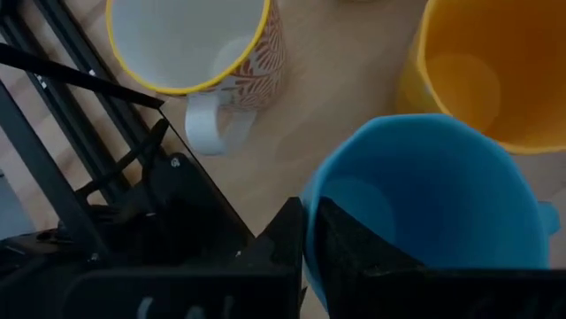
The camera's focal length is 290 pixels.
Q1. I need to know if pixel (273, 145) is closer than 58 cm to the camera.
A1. yes

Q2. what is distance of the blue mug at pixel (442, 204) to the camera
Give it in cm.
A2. The range from the camera to the blue mug at pixel (442, 204) is 12.8 cm.

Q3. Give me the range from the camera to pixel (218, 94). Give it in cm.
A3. Seen from the camera, pixel (218, 94) lies at a depth of 14.3 cm.

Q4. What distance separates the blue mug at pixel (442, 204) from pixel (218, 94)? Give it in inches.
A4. The blue mug at pixel (442, 204) and pixel (218, 94) sit about 4.6 in from each other.

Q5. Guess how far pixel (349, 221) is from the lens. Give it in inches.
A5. Relative to the camera, pixel (349, 221) sits at a depth of 3.2 in.

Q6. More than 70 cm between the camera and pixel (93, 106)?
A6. no

